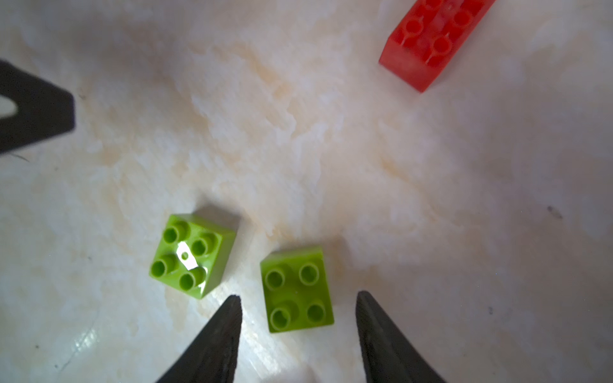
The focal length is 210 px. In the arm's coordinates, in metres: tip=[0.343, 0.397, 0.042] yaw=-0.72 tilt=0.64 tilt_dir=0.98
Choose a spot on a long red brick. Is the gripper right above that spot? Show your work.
Long red brick: pixel (430, 43)
Spot straight below the gripper: (300, 303)
Error right in the image ≈ 0.065 m
Error up in the image ≈ 0.118 m
Image right, in the arm's axes = (cos(yaw), sin(yaw)) = (cos(-0.72), sin(-0.72)) = (0.752, -0.659)
Image up, in the arm's axes = (-sin(yaw), cos(yaw)) = (0.659, 0.752)
Move = error right × image right + error up × image up = 0.065 × (0.752, -0.659) + 0.118 × (0.659, 0.752) = (0.127, 0.046) m
Goal = tip + move = (0.343, 0.397) + (0.127, 0.046) = (0.470, 0.443) m
Distance to move = √(0.127² + 0.046²) = 0.135 m
Lined up (within 0.02 m)? 0.135 ≥ 0.02, so no
